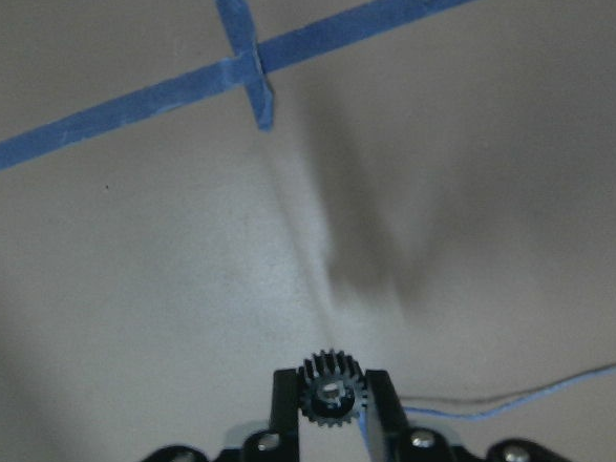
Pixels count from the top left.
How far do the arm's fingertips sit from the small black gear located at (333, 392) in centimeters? approx. 2.1 cm
